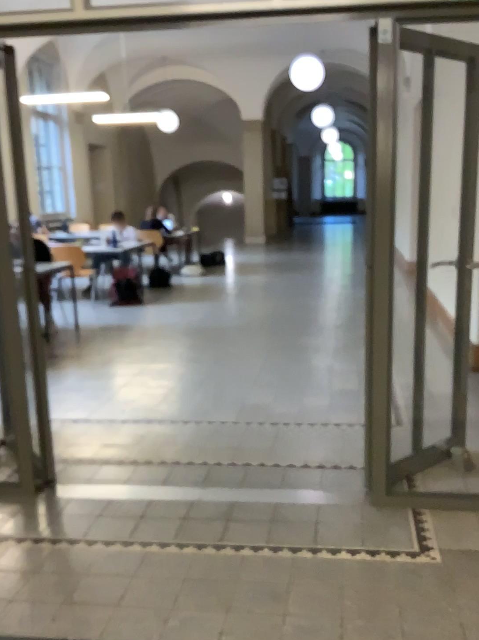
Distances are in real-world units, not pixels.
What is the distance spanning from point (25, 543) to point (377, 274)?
1923mm

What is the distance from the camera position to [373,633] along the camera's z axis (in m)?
2.33

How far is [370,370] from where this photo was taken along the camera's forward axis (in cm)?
326

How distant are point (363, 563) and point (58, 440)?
2.16 meters

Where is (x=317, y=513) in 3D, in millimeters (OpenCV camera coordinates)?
(359, 893, 3235)

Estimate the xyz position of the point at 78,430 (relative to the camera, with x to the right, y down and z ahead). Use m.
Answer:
(-0.99, 0.69, 4.41)

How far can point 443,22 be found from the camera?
292cm

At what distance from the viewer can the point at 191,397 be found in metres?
4.97

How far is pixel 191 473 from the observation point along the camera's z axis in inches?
148

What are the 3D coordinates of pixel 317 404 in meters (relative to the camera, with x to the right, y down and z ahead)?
(0.53, 0.57, 4.77)

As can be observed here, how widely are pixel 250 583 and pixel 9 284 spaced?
5.84 feet

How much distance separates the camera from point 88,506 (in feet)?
11.1

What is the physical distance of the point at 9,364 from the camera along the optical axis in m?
3.50

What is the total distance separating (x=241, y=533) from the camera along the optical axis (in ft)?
10.1

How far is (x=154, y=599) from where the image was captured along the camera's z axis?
2575 mm
